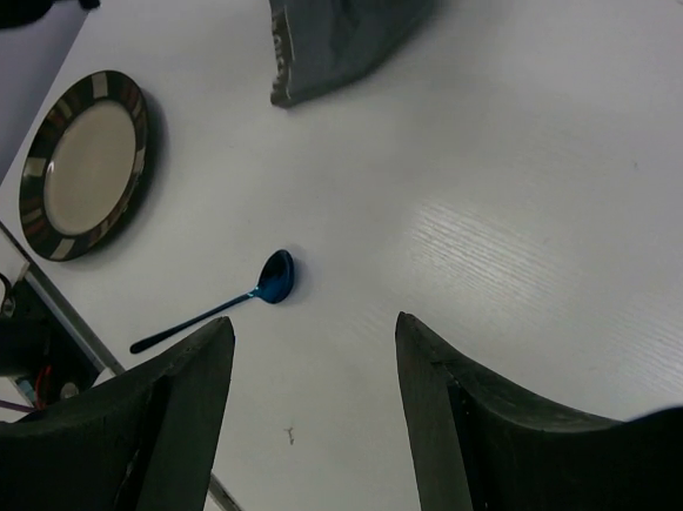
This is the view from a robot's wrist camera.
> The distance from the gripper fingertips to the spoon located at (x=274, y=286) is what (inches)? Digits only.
8.7
